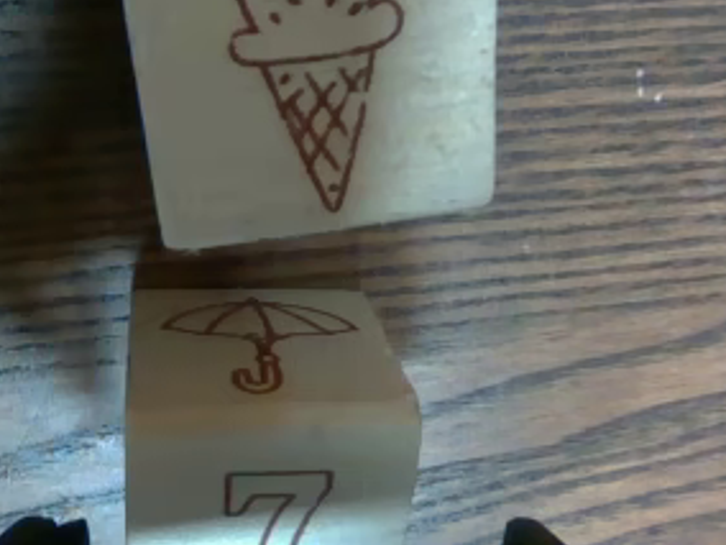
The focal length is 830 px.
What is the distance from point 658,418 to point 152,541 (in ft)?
0.27

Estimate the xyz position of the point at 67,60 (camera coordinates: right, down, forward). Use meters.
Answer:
(-0.034, -0.024, 0.091)

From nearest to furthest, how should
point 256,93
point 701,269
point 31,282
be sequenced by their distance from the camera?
point 256,93 → point 31,282 → point 701,269

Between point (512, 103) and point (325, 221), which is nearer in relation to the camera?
point (325, 221)

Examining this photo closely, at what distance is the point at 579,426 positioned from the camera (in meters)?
0.13

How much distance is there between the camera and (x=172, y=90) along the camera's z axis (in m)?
0.07

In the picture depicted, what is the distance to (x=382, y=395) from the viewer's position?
0.288 ft

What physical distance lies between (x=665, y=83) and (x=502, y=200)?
0.03 metres

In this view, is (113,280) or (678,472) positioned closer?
(113,280)

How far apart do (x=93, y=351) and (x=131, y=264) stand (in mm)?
14

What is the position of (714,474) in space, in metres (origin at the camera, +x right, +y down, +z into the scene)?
(0.055, 0.032, 0.138)

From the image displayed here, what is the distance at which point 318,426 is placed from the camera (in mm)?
84

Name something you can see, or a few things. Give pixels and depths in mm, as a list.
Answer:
- ice-cream cube (310, 55): 68 mm

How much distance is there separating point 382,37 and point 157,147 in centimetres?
2.1

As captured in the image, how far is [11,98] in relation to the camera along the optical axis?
0.09 m

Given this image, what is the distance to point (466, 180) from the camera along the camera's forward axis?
0.07 metres

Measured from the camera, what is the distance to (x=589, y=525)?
5.43 inches

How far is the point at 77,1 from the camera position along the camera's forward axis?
0.09 m
